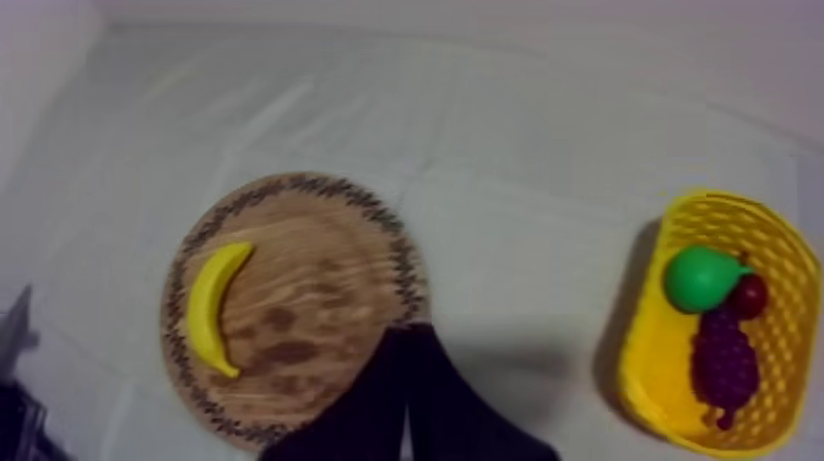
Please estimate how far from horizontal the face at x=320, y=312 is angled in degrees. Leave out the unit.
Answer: 2
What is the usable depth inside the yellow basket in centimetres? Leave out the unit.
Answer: 11
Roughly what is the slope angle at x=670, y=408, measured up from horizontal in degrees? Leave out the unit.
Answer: 3
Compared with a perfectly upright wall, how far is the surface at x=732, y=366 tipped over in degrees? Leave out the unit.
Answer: 74
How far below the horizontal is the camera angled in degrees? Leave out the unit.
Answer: 66
